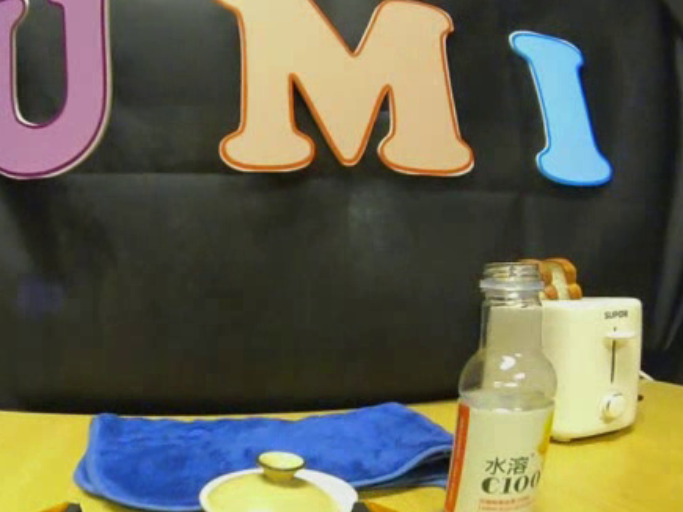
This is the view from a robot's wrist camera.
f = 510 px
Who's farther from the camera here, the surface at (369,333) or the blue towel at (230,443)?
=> Probably the surface at (369,333).
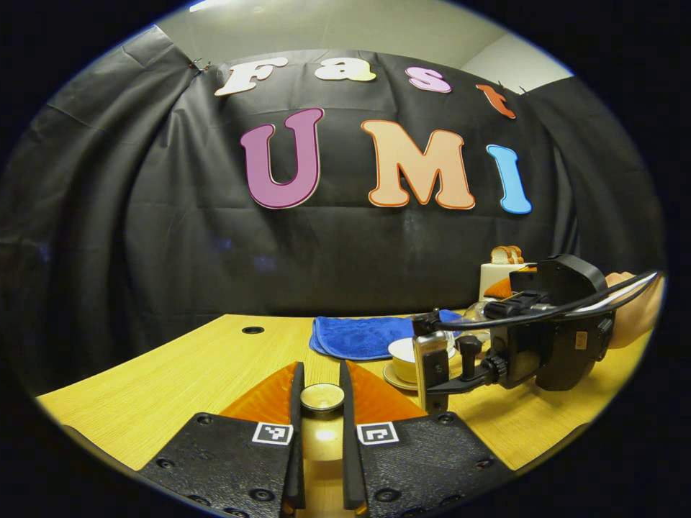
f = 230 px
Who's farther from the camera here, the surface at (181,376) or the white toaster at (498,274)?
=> Probably the white toaster at (498,274).
